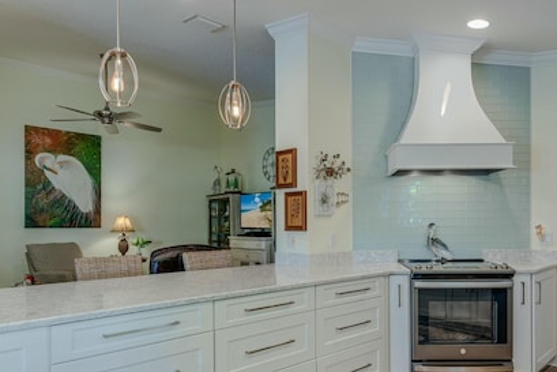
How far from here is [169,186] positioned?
656cm

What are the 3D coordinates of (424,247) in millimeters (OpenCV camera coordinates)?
(1321, 554, 3720)

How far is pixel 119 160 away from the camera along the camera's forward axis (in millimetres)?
6130

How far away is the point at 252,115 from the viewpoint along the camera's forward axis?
22.0 feet

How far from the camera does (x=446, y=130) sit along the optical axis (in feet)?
11.4

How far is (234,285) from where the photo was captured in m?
2.46

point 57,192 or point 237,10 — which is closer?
point 237,10

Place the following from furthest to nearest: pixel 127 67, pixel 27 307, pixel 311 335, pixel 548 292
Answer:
pixel 127 67 → pixel 548 292 → pixel 311 335 → pixel 27 307

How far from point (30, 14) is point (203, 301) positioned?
9.80ft

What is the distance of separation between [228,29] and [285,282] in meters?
2.29

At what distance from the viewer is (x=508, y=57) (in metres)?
3.84

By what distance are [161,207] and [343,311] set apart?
421 cm

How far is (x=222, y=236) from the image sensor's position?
21.7 ft

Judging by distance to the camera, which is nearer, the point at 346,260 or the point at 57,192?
the point at 346,260

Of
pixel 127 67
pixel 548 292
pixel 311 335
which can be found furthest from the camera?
pixel 127 67

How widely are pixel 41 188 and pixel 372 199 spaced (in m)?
3.95

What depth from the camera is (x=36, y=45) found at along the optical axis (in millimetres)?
4697

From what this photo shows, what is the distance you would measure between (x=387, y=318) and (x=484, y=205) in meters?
1.48

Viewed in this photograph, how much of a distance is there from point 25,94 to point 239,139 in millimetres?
2768

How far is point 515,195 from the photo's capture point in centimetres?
373

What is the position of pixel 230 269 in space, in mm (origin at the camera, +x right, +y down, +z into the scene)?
(-344, 627, 3237)

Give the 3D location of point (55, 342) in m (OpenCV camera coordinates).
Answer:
(-0.87, 0.63, 1.78)

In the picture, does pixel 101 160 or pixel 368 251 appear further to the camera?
pixel 101 160
